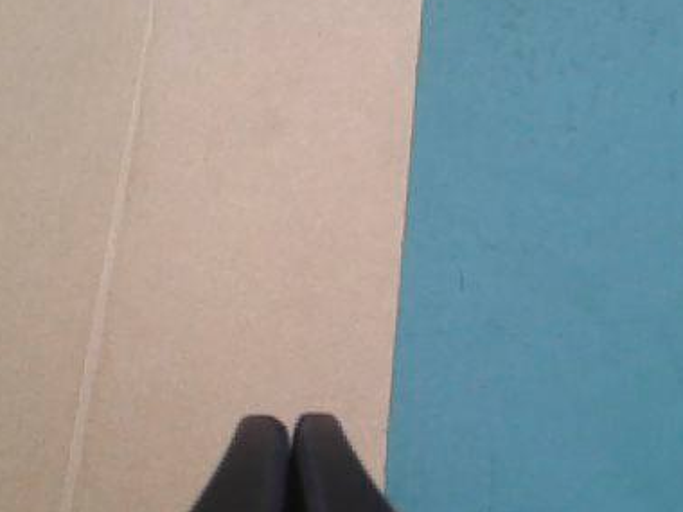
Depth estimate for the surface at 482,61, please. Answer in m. Close to 0.341 m.
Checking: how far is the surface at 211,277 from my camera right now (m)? Maybe 0.300 m.
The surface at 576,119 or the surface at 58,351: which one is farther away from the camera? The surface at 576,119 is farther.
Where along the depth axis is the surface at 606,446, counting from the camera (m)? The camera is 0.312 m from the surface at 606,446.
